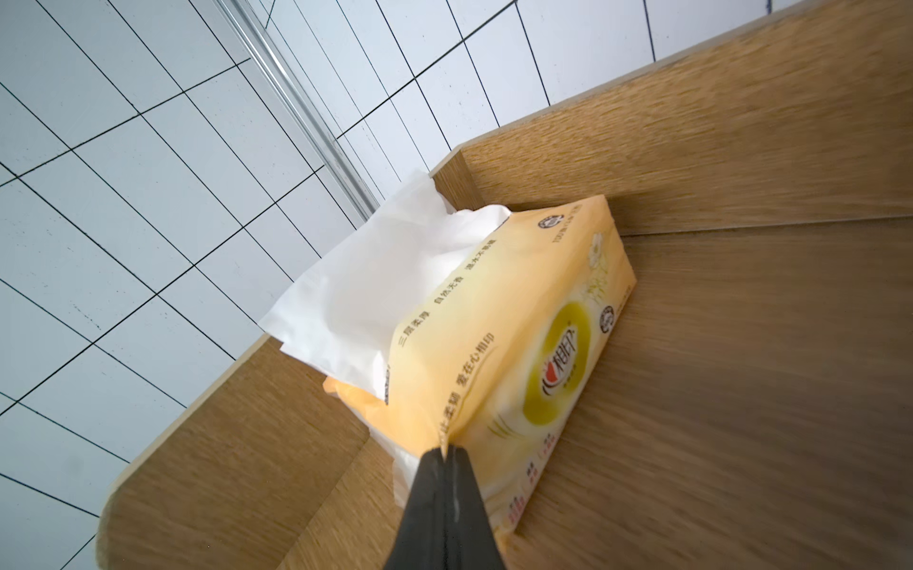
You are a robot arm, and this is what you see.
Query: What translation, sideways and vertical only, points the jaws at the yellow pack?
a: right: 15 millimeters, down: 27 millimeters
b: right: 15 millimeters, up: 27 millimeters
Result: b: right: 15 millimeters, up: 27 millimeters
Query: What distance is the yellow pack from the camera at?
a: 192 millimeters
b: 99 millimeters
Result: b: 99 millimeters
